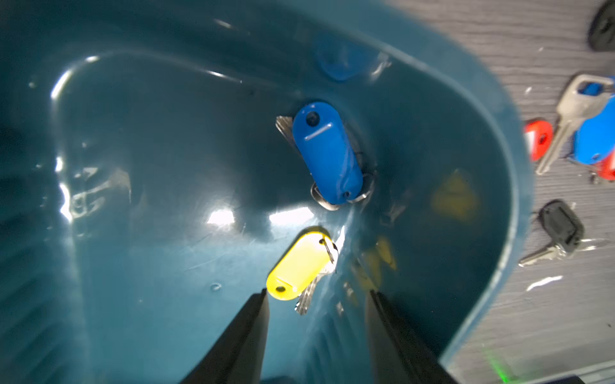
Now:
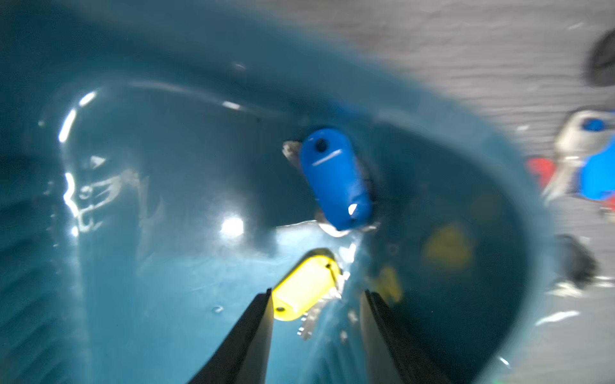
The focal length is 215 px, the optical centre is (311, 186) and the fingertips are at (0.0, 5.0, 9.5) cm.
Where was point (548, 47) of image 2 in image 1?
[556, 8]
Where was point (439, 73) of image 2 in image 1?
[455, 27]
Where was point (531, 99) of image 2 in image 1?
[537, 61]
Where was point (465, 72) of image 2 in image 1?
[480, 28]
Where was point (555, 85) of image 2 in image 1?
[559, 47]
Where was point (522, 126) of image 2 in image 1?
[528, 88]
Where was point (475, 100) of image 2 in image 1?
[488, 57]
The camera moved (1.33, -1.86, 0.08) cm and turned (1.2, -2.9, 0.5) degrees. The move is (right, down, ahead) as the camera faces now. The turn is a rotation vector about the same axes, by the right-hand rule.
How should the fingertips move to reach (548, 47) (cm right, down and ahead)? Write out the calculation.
Same point in image 1: (556, 8)
Lens distortion: small
Corrected for the turn = (556, 8) rotated by (-1.2, 2.9, -0.5) degrees = (576, 3)
Disparity in y = 3 - 47 = -44 px
Pixels from centre = 3 - 186 = -183 px
Depth = (focal length · move down - pixels from centre · move ahead) / disparity = (215 · (-1.86) - (-183) · 0.08) / (-44) = (-399.9 - (-14.64)) / (-44) = -385.26 / (-44) = 8.8 cm
Right of the camera ≈ 9.8 cm
Down from the camera ≈ -5.3 cm
Offset = (right, down, depth) - fingertips = (9.8, -5.3, 8.8) - (0.0, 5.0, 9.5) = (9.8, -10.3, -0.7) cm
Between the fingers? no
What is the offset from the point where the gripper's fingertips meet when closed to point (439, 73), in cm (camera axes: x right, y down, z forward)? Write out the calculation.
Same point in image 1: (455, 27)
Lens distortion: small
Corrected for the turn = (455, 27) rotated by (-1.2, 2.9, -0.5) degrees = (467, 27)
Disparity in y = 27 - 73 = -46 px
Pixels from centre = 27 - 186 = -159 px
Depth = (focal length · move down - pixels from centre · move ahead) / disparity = (215 · (-1.86) - (-159) · 0.08) / (-46) = (-399.9 - (-12.72)) / (-46) = -387.18 / (-46) = 8.4 cm
Right of the camera ≈ 5.0 cm
Down from the camera ≈ -4.1 cm
Offset = (right, down, depth) - fingertips = (5.0, -4.1, 8.4) - (0.0, 5.0, 9.5) = (5.0, -9.1, -1.1) cm
Between the fingers? no
